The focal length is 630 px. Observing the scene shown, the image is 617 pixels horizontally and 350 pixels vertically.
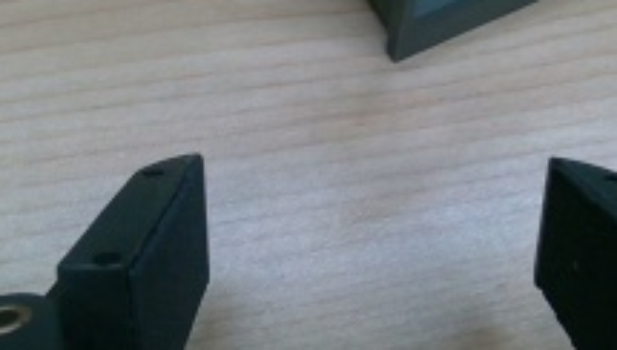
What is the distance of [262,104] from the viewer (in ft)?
0.46

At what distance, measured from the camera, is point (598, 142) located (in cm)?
13.8

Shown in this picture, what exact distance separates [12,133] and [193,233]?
6.4 cm

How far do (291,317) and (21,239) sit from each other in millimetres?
55

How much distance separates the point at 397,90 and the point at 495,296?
0.05m

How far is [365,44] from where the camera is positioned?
148 millimetres

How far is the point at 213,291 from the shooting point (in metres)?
0.12

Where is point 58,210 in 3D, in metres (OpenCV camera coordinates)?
(-0.050, 0.007, 0.125)

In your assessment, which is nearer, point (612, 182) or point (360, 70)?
point (612, 182)

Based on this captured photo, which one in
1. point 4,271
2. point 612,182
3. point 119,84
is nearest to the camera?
point 612,182

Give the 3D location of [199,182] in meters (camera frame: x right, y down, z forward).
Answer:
(-0.016, 0.001, 0.095)

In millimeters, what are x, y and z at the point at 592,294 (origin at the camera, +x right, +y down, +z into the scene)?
(38, 16, 83)

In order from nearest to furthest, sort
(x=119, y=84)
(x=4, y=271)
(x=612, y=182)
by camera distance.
1. (x=612, y=182)
2. (x=4, y=271)
3. (x=119, y=84)

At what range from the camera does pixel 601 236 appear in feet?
0.27

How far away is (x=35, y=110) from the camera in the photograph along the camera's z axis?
13.6 cm

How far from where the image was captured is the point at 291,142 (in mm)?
135

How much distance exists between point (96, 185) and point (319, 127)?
48 mm

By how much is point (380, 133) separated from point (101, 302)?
0.08 meters

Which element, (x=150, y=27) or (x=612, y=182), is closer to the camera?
(x=612, y=182)

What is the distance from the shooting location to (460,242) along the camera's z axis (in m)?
0.12

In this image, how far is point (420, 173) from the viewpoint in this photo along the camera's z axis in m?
0.13

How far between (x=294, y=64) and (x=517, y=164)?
0.06 metres

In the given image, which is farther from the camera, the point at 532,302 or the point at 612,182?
the point at 532,302
